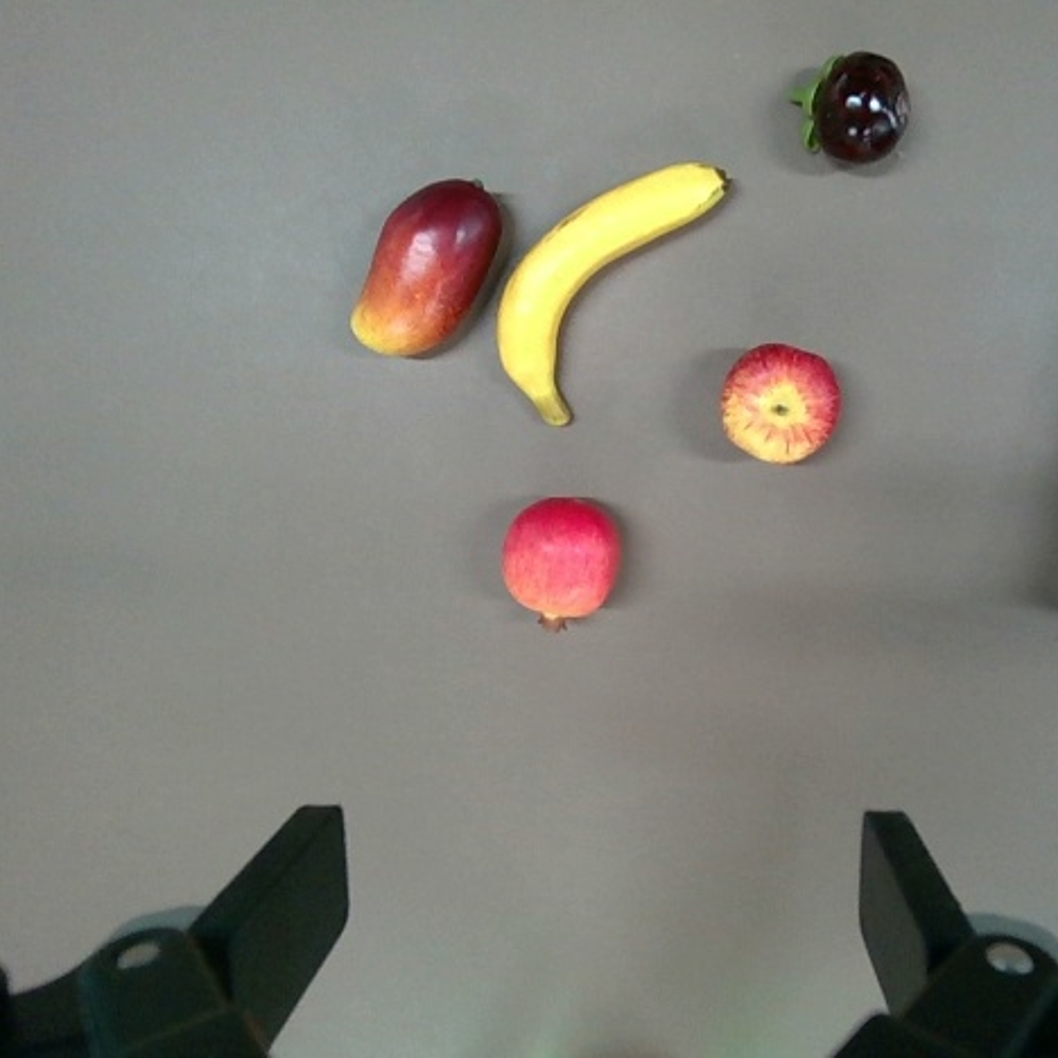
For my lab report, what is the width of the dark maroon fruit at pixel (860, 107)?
approximately 6.0 cm
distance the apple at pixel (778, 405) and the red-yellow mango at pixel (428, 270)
approximately 22.6 cm
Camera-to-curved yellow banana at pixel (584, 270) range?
approximately 54.5 cm
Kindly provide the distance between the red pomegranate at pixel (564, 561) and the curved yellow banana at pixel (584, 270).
approximately 18.2 cm
